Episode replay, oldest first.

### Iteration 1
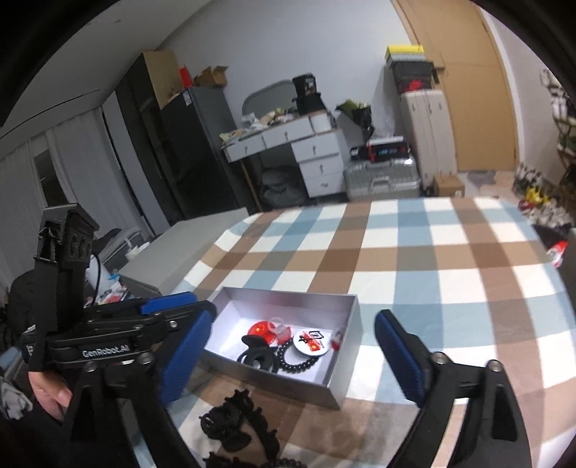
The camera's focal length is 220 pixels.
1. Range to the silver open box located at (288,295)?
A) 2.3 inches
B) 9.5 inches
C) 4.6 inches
B

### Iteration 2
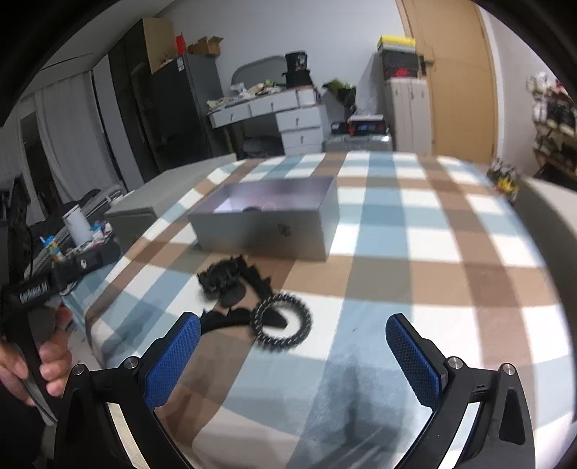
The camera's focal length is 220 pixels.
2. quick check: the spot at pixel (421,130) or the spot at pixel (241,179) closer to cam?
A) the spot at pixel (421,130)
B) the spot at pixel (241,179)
B
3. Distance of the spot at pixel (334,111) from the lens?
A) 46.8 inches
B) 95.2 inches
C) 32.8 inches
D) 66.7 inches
D
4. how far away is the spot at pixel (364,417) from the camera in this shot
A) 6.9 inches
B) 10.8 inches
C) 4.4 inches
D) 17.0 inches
C
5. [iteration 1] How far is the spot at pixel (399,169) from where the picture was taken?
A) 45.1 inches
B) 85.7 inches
A
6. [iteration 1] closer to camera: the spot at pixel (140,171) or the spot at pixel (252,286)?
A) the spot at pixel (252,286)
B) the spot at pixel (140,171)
A
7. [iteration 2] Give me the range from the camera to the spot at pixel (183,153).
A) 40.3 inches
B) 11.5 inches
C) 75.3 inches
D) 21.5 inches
C
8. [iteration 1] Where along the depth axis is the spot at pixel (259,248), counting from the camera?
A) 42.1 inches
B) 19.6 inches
B
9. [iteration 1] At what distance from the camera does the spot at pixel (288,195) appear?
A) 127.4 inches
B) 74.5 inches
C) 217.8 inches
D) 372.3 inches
B
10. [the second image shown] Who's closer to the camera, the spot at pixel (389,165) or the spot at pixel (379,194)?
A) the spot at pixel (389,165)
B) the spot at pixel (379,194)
B
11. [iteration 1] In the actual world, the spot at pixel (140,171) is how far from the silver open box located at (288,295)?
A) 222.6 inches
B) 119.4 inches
B
